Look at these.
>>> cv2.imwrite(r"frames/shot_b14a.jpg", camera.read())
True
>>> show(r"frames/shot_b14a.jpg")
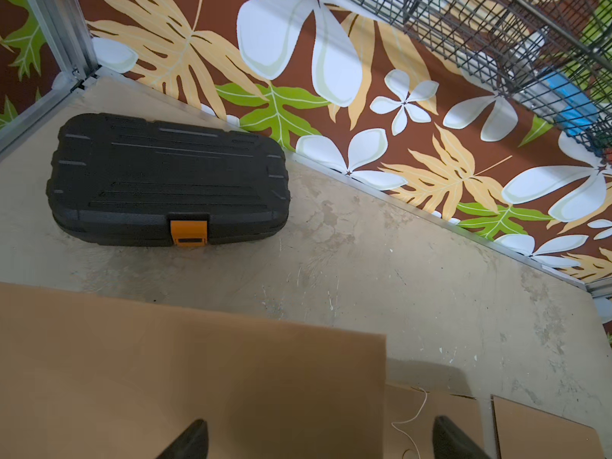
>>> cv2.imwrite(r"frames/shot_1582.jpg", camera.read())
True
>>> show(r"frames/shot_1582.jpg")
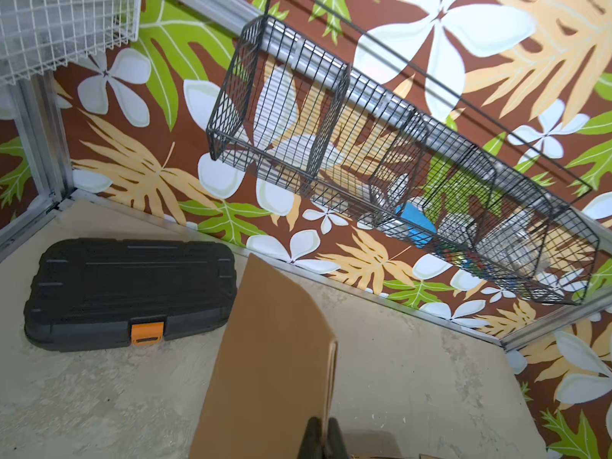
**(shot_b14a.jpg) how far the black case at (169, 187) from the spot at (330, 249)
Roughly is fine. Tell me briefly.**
About 0.22 metres, straight-line.

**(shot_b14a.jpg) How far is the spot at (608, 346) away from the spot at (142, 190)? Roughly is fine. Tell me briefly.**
Best guess: 0.91 metres.

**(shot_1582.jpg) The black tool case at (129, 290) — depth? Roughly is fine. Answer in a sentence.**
It's roughly 0.37 metres from the lens.

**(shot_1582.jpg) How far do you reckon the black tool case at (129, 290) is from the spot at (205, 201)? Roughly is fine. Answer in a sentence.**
They're about 0.22 metres apart.

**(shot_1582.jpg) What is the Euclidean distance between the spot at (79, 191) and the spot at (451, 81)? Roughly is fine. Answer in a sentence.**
They're about 0.67 metres apart.

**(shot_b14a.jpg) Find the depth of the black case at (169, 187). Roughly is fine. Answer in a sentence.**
Its depth is about 0.29 metres.

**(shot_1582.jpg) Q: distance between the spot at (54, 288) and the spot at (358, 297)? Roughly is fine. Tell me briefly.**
Best guess: 0.51 metres.

